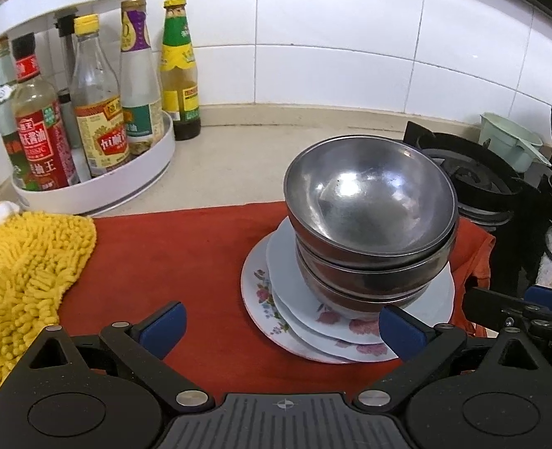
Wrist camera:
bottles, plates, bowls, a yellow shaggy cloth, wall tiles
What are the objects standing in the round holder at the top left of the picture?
Bottles of sauces or condiments
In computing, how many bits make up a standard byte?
Eight bits
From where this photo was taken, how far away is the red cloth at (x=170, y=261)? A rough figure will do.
25 cm
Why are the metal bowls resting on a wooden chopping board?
They aren't on a chopping board; the metal bowls are resting on stacked plates.
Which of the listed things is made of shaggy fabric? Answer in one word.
Cloth
